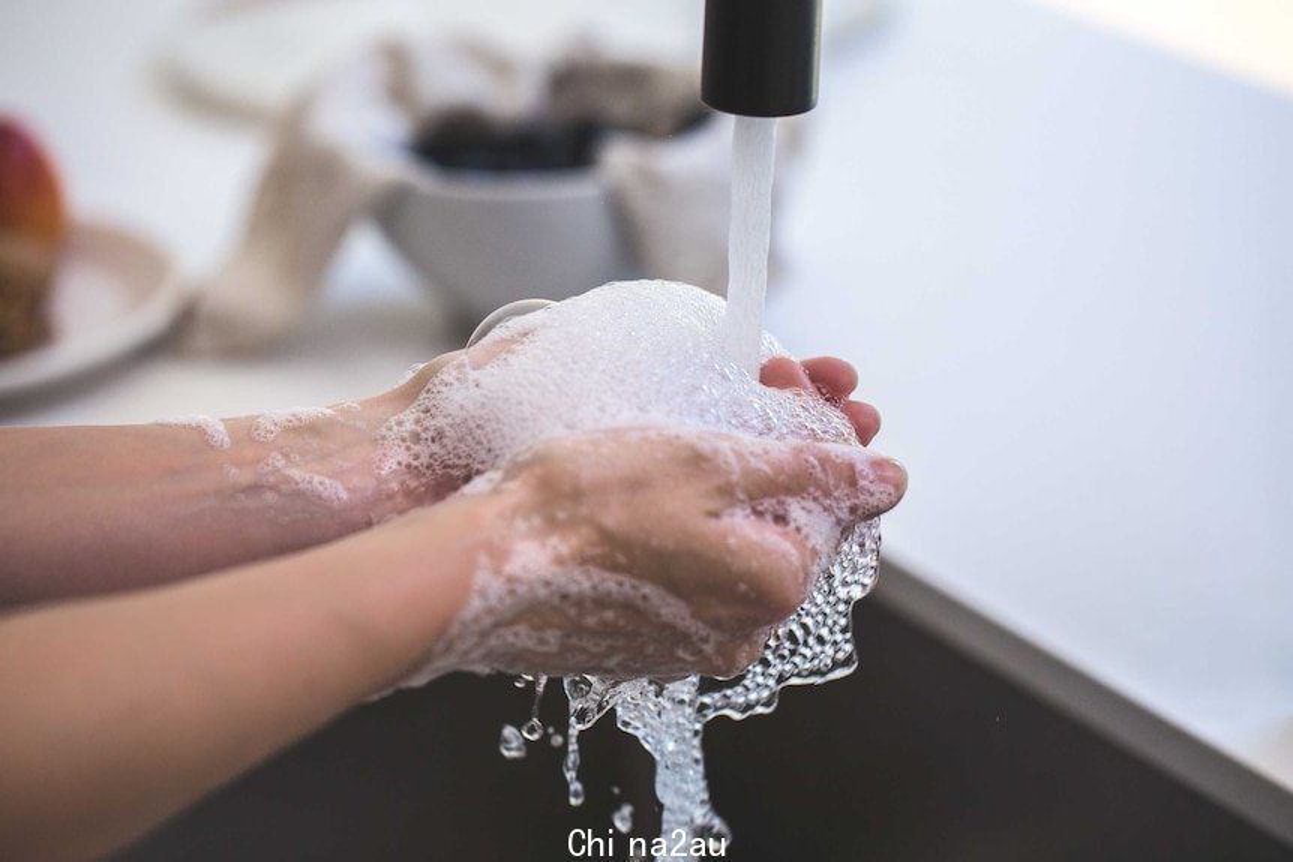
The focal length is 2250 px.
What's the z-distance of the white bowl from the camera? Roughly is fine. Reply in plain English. Somewhere near 1.1 m.
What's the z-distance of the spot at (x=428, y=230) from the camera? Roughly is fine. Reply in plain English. Somewhere near 1.2 m.
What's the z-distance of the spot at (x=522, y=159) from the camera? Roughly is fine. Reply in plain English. Somewhere near 1.2 m.
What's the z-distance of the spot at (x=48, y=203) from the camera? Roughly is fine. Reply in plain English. Somewhere near 1.2 m.
